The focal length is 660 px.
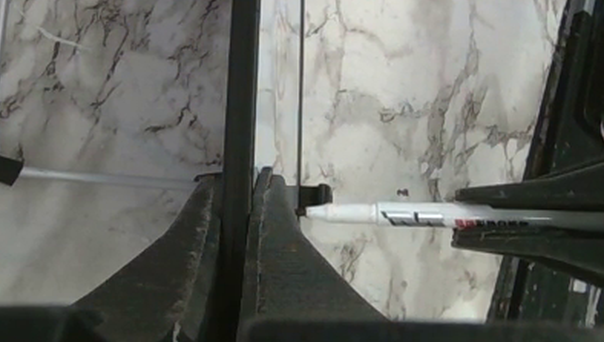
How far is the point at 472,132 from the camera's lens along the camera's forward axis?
45.4 cm

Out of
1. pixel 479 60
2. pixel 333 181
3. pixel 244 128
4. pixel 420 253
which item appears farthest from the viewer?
pixel 479 60

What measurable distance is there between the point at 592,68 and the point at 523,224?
13.13 inches

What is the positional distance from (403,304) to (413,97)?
12.9 cm

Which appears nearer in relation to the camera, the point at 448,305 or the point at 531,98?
the point at 448,305

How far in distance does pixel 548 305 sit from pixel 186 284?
42.4 centimetres

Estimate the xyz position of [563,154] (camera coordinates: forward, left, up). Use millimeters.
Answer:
(497, -192, 13)

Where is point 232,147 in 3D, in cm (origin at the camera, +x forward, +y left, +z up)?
(12.4, 1.3, 0.4)

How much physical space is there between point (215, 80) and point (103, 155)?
74 mm

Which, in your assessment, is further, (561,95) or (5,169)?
(561,95)

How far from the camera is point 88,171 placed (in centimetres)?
29.6

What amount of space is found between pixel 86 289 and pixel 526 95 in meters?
0.350

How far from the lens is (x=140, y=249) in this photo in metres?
0.305

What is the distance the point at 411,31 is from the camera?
43.5 centimetres

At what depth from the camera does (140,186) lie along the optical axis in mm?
309

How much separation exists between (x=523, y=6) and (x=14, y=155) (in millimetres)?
399

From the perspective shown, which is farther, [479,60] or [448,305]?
[479,60]

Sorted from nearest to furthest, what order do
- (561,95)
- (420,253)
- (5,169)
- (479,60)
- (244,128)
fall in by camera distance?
1. (244,128)
2. (5,169)
3. (420,253)
4. (479,60)
5. (561,95)

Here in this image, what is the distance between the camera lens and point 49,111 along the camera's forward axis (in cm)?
28.9

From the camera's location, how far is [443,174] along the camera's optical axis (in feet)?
1.411

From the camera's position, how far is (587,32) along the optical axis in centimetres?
54.5

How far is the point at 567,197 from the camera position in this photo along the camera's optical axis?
0.799 ft

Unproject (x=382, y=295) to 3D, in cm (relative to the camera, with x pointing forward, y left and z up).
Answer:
(38.3, -4.5, -6.9)
